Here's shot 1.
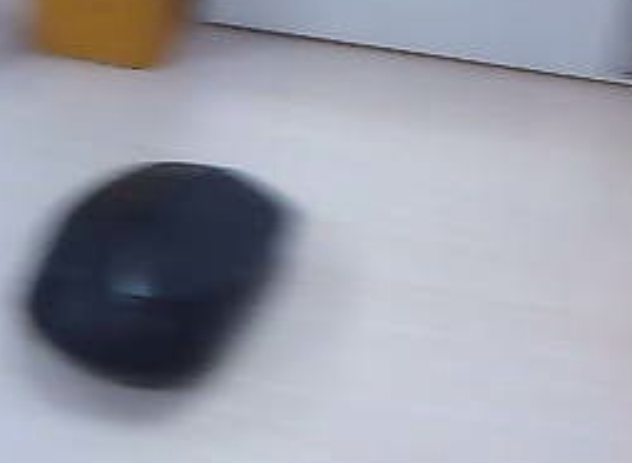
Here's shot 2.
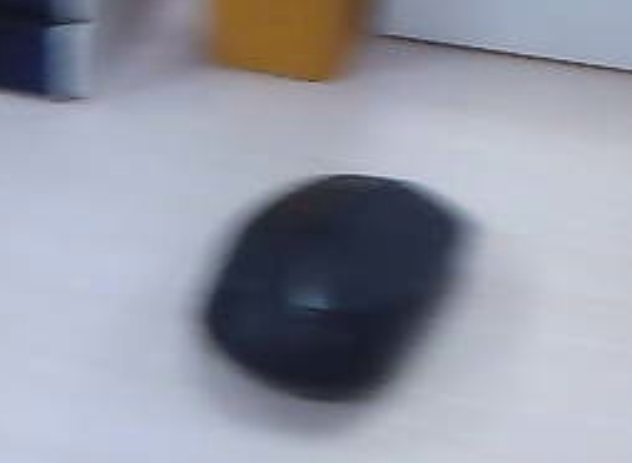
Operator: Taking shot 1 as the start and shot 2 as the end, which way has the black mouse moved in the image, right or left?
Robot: right
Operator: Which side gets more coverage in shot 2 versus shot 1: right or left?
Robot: left
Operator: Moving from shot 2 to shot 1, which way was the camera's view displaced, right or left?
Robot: right
